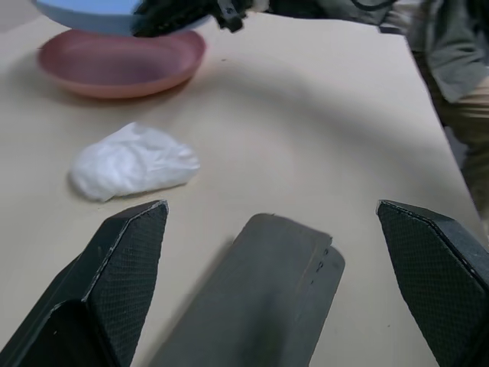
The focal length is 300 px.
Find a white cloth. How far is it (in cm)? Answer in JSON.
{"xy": [138, 160], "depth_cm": 22.8}
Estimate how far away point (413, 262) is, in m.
0.080
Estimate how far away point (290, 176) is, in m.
0.250
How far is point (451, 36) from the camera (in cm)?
89.8
